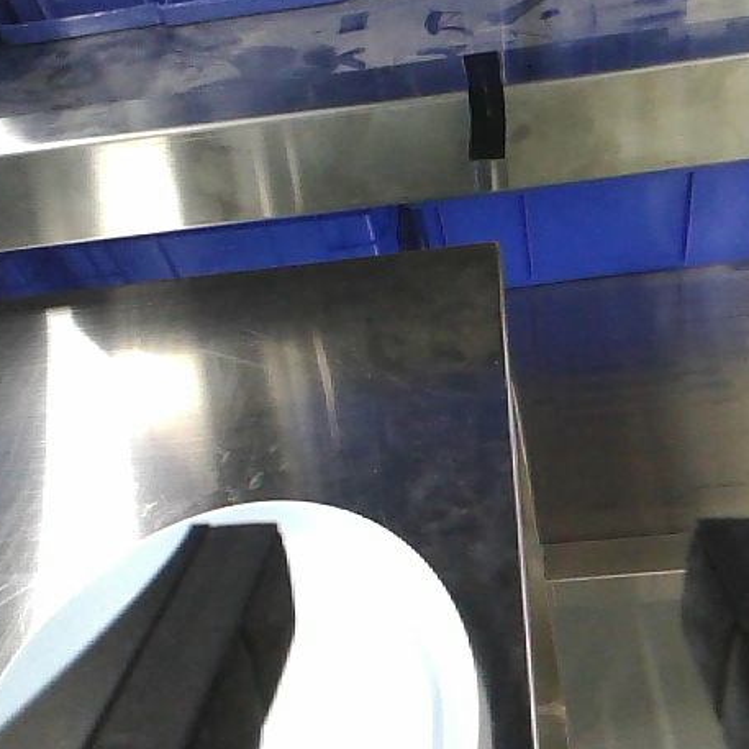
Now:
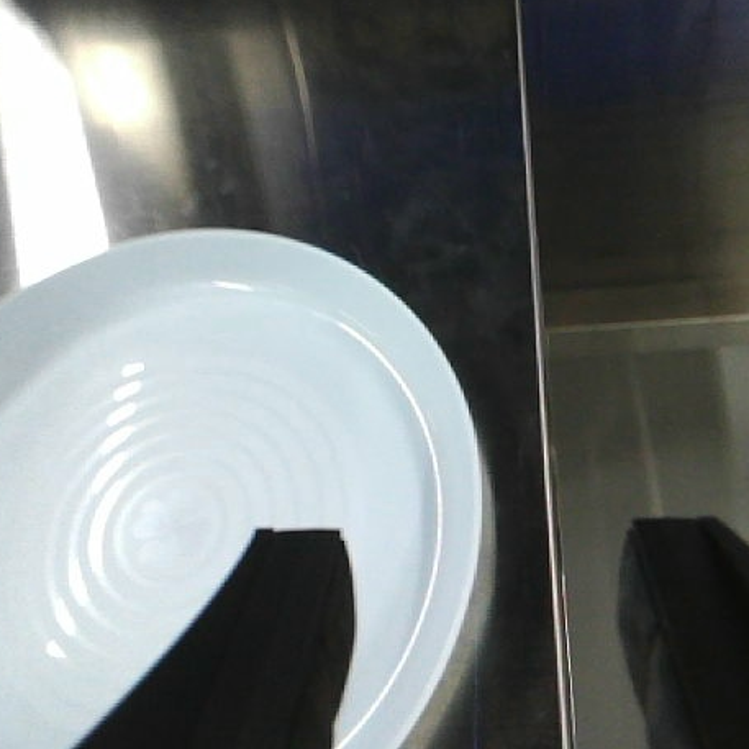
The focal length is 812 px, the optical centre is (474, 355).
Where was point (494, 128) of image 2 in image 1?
[487, 417]
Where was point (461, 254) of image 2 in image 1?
[463, 516]
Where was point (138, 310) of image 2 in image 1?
hidden
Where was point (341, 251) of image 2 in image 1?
[369, 515]
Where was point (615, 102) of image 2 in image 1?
[601, 373]
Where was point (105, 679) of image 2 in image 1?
out of view
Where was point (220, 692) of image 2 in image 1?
on the gripper
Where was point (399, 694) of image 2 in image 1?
out of view
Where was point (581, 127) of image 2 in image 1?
[572, 394]
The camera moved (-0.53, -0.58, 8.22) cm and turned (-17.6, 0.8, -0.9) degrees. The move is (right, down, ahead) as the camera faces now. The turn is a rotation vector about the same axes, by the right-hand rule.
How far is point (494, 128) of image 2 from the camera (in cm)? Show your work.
Same point in image 1: (487, 417)
Lens distortion: small
Corrected for the turn = (487, 417) rotated by (17.6, -0.8, 0.9) degrees = (477, 164)
Parallax in y = 164 - 128 = 36 px
Pixels from centre = 164 - 355 = -191 px
Depth = (focal length · move down - pixels from centre · move ahead) / parallax = (812 · (-0.58) - (-191) · 8.22) / 36 = (-470.96 - (-1570.02)) / 36 = 1099.06 / 36 = 30.5 cm
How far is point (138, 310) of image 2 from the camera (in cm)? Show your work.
Same point in image 1: hidden, so can't triangulate
Estimated depth ≈ 27.6 cm
